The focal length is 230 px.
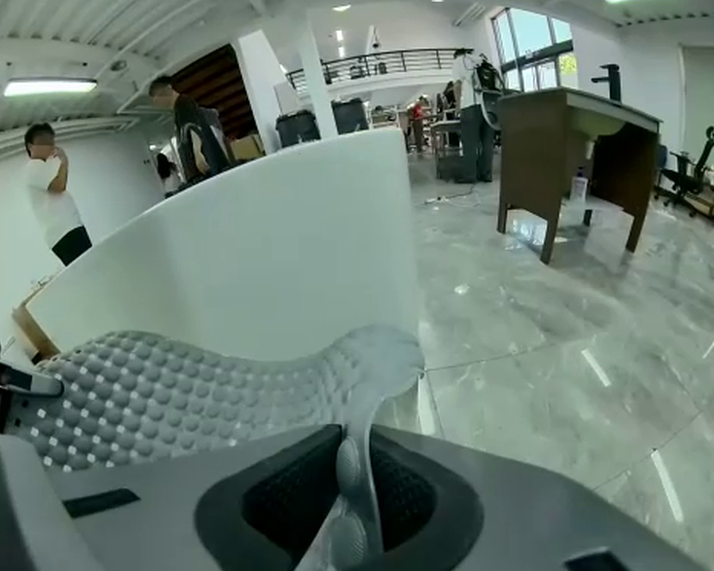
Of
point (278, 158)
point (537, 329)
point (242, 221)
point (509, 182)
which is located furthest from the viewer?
point (509, 182)

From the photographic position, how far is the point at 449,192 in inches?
94.10

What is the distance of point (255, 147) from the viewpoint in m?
2.820

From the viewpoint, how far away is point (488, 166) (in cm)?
248.8

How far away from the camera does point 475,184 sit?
2579 mm

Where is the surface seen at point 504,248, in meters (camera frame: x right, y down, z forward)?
(0.781, -0.206, 1.117)

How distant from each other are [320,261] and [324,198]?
0.310 feet

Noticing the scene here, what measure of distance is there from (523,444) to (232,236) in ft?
2.244

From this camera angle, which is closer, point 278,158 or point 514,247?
point 278,158

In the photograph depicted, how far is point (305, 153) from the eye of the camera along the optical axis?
0.903ft

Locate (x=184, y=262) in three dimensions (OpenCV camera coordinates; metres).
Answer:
(-0.287, -0.044, 0.332)

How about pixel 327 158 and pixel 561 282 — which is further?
pixel 561 282

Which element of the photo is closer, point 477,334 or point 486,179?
point 477,334

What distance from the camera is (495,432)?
40.9cm

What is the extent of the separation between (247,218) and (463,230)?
1.399m

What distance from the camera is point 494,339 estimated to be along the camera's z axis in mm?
639

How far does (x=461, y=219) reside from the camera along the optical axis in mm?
1585

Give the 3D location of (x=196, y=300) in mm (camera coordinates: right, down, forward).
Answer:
(-292, 23, 369)

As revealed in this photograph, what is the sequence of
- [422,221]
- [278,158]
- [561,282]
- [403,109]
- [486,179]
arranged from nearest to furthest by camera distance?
[278,158], [561,282], [422,221], [486,179], [403,109]

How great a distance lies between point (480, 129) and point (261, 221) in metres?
3.037

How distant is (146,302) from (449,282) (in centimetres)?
100.1

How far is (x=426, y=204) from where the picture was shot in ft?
6.843

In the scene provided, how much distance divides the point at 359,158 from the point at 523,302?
0.793 meters
